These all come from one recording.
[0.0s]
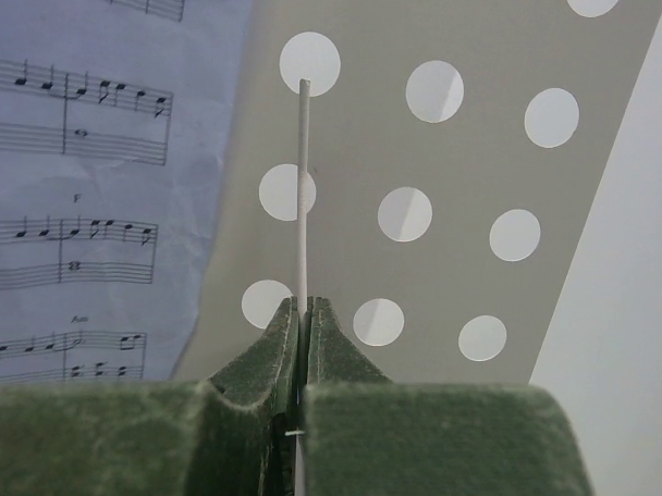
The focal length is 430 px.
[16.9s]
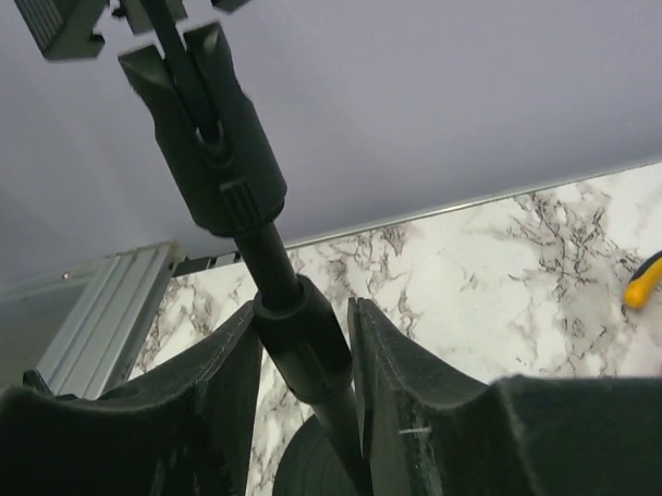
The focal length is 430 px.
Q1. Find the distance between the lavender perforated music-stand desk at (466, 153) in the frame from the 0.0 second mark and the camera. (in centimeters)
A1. Roughly 15.9 cm from the viewpoint.

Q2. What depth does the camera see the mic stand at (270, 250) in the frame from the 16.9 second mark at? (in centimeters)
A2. Approximately 10.0 cm.

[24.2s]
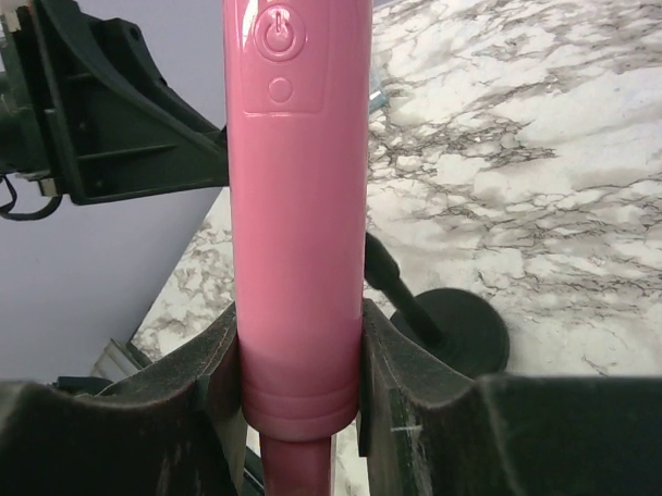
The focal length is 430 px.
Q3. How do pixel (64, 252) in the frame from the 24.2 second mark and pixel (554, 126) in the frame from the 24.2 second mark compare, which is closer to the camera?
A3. Pixel (554, 126) in the frame from the 24.2 second mark.

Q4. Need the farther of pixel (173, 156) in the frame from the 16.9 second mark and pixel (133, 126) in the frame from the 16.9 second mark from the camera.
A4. The farther one is pixel (133, 126) in the frame from the 16.9 second mark.

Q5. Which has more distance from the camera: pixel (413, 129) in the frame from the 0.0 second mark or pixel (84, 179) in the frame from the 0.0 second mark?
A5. Pixel (413, 129) in the frame from the 0.0 second mark is farther.

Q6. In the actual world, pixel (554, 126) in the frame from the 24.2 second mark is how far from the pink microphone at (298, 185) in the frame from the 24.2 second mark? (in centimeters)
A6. Just about 41.3 cm.

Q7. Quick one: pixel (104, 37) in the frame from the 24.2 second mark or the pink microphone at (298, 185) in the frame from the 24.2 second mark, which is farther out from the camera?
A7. Pixel (104, 37) in the frame from the 24.2 second mark, by depth.

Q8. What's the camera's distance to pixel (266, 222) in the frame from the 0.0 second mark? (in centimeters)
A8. 15.0 cm or so.

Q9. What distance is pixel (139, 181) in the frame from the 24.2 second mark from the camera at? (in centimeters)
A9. Maybe 22.2 cm.

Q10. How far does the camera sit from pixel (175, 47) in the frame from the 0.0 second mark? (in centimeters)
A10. Looks like 13.1 cm.

